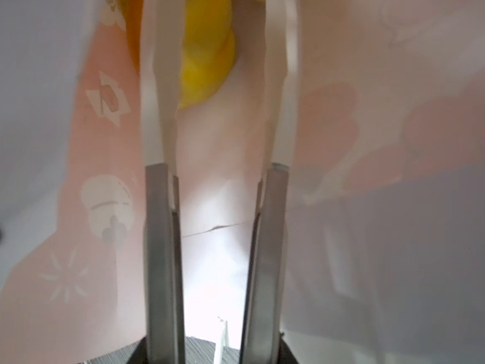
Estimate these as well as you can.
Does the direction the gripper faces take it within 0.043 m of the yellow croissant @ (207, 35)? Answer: no
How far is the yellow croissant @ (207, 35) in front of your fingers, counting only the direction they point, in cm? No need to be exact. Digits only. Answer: 9
